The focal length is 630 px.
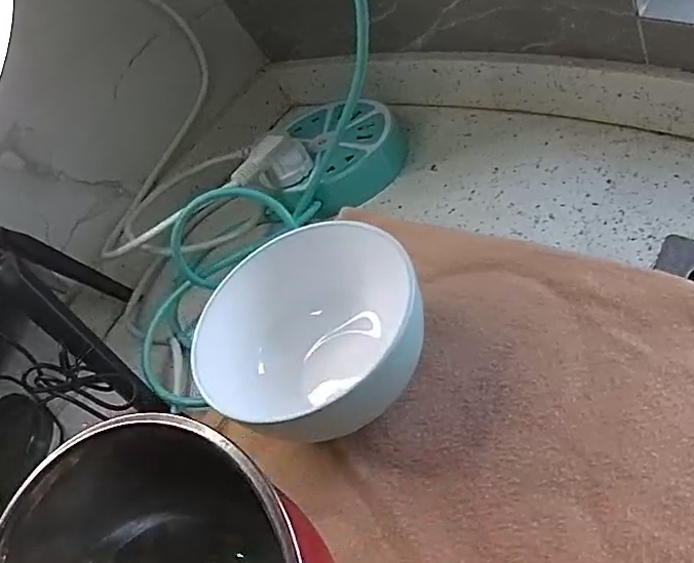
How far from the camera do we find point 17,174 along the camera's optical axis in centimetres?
43.8

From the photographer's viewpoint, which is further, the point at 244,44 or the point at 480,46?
the point at 244,44

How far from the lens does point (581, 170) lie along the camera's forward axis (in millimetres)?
404

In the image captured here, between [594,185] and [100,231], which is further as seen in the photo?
[100,231]

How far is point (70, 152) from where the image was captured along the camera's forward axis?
469 mm

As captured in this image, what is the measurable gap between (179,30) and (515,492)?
0.47 m

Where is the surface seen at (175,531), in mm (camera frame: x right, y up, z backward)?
(-48, -68, -160)

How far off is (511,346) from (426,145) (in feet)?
0.78

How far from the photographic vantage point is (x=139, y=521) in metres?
0.16

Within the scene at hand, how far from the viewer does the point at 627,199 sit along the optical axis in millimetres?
373

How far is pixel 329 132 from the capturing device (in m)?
0.50

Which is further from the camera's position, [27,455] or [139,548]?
[27,455]

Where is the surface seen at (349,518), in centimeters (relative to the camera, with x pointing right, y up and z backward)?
(0.2, -10.4, -26.5)

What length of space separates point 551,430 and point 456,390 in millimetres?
50

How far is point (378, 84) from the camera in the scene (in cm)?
53.3

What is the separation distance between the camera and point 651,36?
0.36m

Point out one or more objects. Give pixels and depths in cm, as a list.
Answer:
- pale blue bowl (307, 336): 30.8 cm

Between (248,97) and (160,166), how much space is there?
11.3cm
